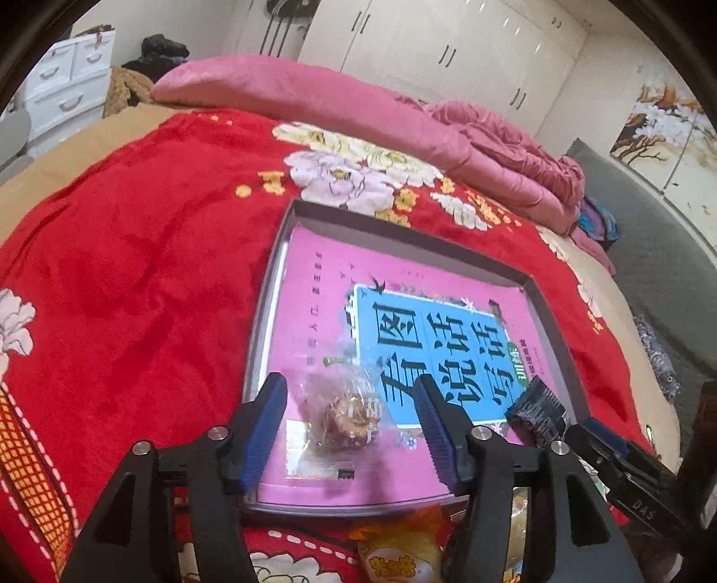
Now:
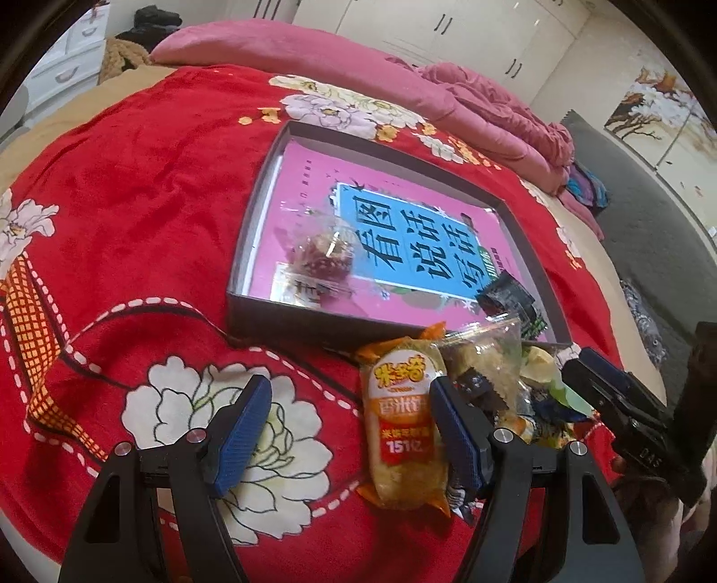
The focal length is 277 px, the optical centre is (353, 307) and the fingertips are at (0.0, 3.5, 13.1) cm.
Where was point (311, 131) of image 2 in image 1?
[321, 213]
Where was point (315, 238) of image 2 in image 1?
[334, 408]
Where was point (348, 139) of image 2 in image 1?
[365, 221]
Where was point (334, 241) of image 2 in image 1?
[356, 404]
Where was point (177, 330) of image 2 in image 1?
[187, 526]
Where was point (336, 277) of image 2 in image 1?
[359, 451]
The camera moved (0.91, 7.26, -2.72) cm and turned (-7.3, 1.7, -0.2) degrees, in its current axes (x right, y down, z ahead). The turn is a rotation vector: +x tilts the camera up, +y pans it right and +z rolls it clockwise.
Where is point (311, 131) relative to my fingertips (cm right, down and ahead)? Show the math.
Same point in image 1: (321, 213)
Lens distortion: too large to triangulate
Estimated depth ≈ 24.9 cm
Right of the camera ≈ -4.5 cm
Down from the camera ≈ -18.7 cm
From the fingertips = (right, down, depth) − fingertips = (-4.5, -18.7, 24.9) − (0.0, 3.5, 13.1) = (-4.5, -22.2, 11.8) cm
If I closed now, would that point be between the fingertips? no
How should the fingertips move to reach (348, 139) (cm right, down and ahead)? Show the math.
Same point in image 1: (365, 221)
Lens distortion: too large to triangulate
Estimated depth ≈ 26.3 cm
Right of the camera ≈ -0.5 cm
Down from the camera ≈ -18.4 cm
From the fingertips = (right, down, depth) − fingertips = (-0.5, -18.4, 26.3) − (0.0, 3.5, 13.1) = (-0.5, -21.9, 13.2) cm
If I closed now, would that point be between the fingertips? no
